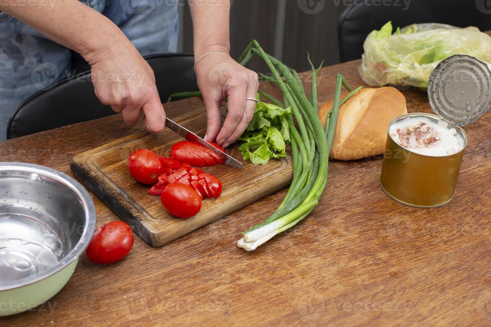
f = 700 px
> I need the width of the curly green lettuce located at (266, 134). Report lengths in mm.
Approximately 91 millimeters
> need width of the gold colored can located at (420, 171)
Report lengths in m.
Approximately 0.100 meters
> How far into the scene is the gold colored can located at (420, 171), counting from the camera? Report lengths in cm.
Approximately 89.2 centimeters
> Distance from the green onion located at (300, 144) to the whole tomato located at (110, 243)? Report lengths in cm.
Approximately 31.2 centimeters
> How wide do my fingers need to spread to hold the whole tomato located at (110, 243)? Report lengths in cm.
Approximately 4.4 centimeters
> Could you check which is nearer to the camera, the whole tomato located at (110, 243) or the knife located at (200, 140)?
The whole tomato
